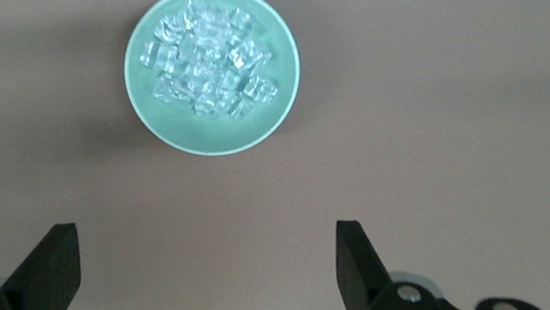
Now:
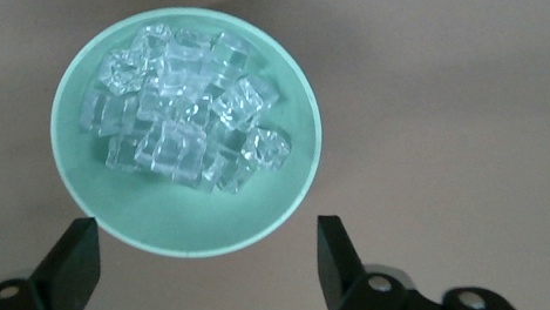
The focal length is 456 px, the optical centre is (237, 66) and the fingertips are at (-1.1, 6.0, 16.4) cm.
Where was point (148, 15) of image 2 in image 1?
out of view
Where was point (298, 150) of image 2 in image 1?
[282, 92]
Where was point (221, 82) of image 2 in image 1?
[234, 42]
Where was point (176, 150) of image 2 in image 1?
[202, 86]
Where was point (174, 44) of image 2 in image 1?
[206, 12]
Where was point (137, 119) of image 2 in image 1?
[177, 63]
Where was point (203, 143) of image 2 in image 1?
[220, 82]
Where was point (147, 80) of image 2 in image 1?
[186, 36]
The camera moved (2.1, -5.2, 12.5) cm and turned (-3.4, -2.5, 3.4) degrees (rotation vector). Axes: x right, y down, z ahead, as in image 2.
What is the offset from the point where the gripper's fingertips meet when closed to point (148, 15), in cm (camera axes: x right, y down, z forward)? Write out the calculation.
Match in image 1: out of view, so can't triangulate
Depth ≈ 20.6 cm
Right of the camera = (x - centre x) × depth / focal length = (148 - 237) × 20.6 / 456 = -4.0 cm
Down from the camera = (y - centre y) × depth / focal length = (15 - 66) × 20.6 / 456 = -2.3 cm
From the fingertips = (right, down, depth) - fingertips = (-4.0, -2.3, 20.6) - (-1.1, 6.0, 16.4) = (-2.9, -8.3, 4.2) cm
Between the fingers? no
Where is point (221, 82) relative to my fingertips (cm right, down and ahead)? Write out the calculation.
Match in image 1: (234, 42)
Lens distortion: small
Without the rotation = (234, 42) rotated by (3.4, 2.5, -3.4) degrees = (252, 14)
Shift in y = 14 - 82 = -68 px
Pixels from centre = 14 - 66 = -52 px
Depth = (focal length × move down - pixels from centre × move ahead) / shift = (456 × (-5.2) - (-52) × 12.5) / (-68) = (-2371.2 - (-650)) / (-68) = -1721.2 / (-68) = 25.3 cm
Right of the camera = (x - centre x) × depth / focal length = (221 - 237) × 25.3 / 456 = -0.9 cm
Down from the camera = (y - centre y) × depth / focal length = (82 - 66) × 25.3 / 456 = 0.9 cm
From the fingertips = (right, down, depth) - fingertips = (-0.9, 0.9, 25.3) - (-1.1, 6.0, 16.4) = (0.2, -5.1, 8.9) cm
Between the fingers? no
